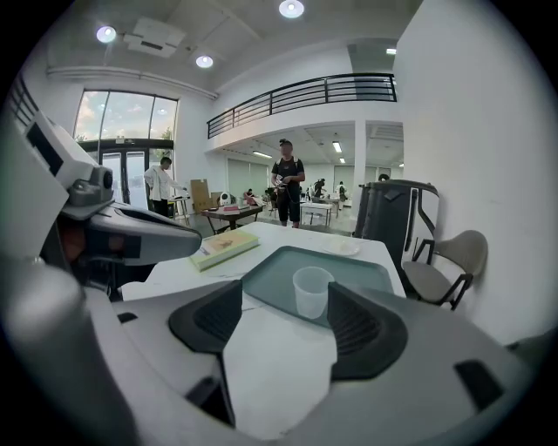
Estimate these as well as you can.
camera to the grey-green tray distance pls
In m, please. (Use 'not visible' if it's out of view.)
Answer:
approx. 0.32 metres
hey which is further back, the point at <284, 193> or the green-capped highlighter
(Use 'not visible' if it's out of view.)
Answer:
not visible
